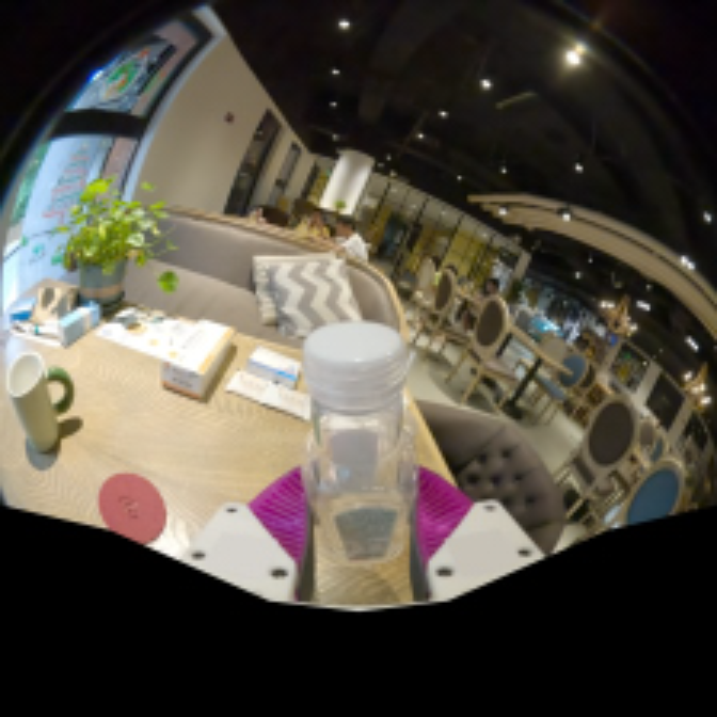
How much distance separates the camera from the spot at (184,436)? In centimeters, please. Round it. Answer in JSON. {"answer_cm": 30}
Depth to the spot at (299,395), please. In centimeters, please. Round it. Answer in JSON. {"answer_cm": 48}
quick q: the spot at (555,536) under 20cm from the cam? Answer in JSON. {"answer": false}
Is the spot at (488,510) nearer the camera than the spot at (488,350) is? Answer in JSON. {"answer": true}
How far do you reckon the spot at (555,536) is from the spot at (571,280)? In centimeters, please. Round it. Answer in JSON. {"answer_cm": 694}
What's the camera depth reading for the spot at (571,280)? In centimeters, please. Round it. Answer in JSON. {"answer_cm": 505}
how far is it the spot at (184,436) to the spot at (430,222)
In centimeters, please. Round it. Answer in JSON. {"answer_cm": 637}
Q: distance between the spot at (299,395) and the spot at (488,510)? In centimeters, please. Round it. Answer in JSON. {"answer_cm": 42}
